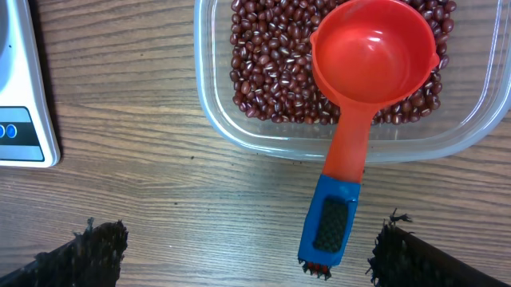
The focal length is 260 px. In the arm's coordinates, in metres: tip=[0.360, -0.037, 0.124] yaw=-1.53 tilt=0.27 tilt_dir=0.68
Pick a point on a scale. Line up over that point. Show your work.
Scale: pixel (29, 147)
Where the gripper would land: (279, 151)
Offset right in the picture ≈ -0.242 m
Offset up in the picture ≈ -0.004 m
Picture right, in the arm's axes = (cos(yaw), sin(yaw)) = (cos(-1.53), sin(-1.53)) = (0.041, -0.999)
Picture up, in the arm's axes = (-sin(yaw), cos(yaw)) = (0.999, 0.041)
Move = offset right * picture right + offset up * picture up = -0.242 * (0.041, -0.999) + (-0.004) * (0.999, 0.041) = (-0.014, 0.242) m
Target = tip + move = (0.360, -0.037) + (-0.014, 0.242) = (0.346, 0.205) m
Distance to move = sqrt((-0.014)^2 + 0.242^2) = 0.242 m
Already lined up (within 0.02 m)? 0.242 >= 0.02, so no
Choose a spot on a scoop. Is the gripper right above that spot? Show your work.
Scoop: pixel (375, 57)
Where the gripper would land: (279, 151)
Offset right in the picture ≈ 0.060 m
Offset up in the picture ≈ 0.074 m
Picture right, in the arm's axes = (cos(yaw), sin(yaw)) = (cos(-1.53), sin(-1.53)) = (0.041, -0.999)
Picture up, in the arm's axes = (-sin(yaw), cos(yaw)) = (0.999, 0.041)
Move = offset right * picture right + offset up * picture up = 0.060 * (0.041, -0.999) + 0.074 * (0.999, 0.041) = (0.076, -0.057) m
Target = tip + move = (0.360, -0.037) + (0.076, -0.057) = (0.436, -0.094) m
Distance to move = sqrt(0.076^2 + (-0.057)^2) = 0.095 m
Lined up (within 0.02 m)? 0.095 >= 0.02, so no
